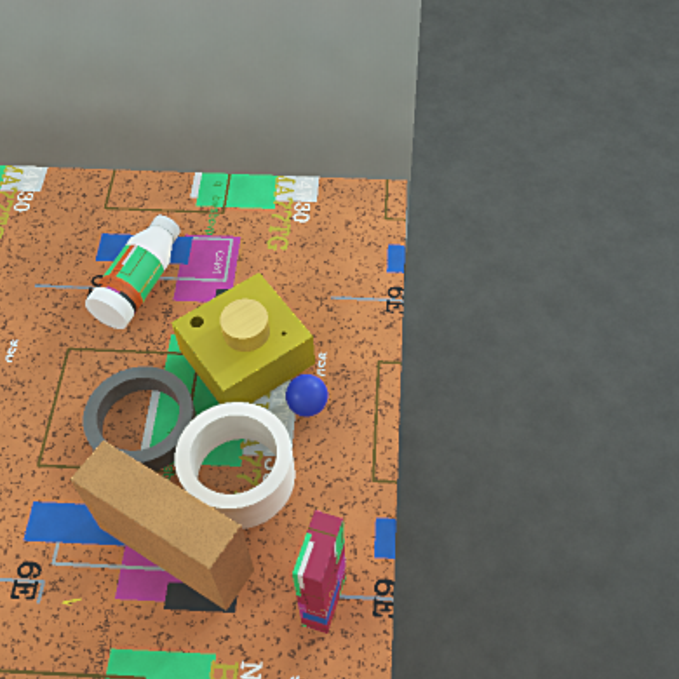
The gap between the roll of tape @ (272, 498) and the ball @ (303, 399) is 24 millimeters.
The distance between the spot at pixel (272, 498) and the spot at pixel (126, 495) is 131 millimeters.
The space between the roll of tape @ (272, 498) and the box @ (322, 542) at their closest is 65 millimeters.
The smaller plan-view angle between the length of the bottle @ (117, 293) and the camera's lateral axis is 66 deg.
